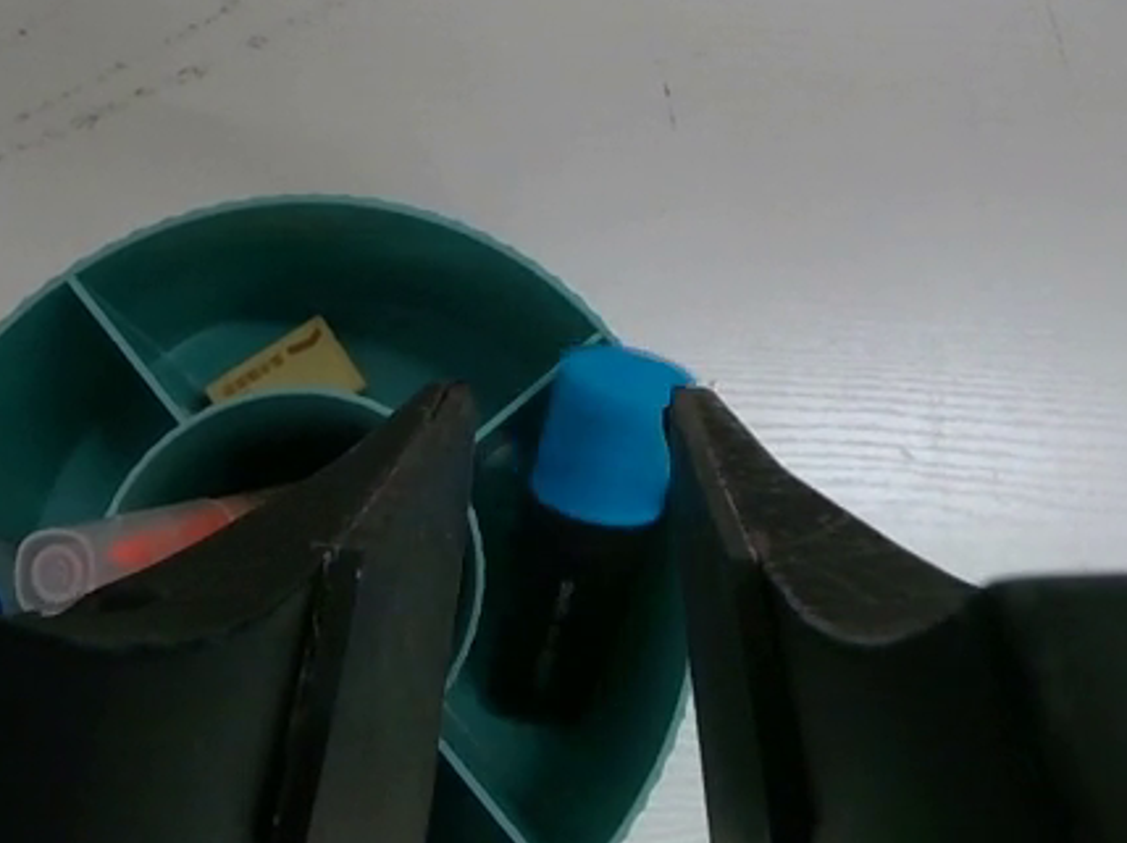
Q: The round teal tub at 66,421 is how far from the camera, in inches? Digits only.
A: 9.1
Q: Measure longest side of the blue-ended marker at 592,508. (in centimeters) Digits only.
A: 7.9
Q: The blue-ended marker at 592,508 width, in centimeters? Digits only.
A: 2.7
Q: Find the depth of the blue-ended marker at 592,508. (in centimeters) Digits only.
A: 20.1
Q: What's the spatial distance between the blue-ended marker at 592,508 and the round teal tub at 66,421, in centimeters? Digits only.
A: 12.5
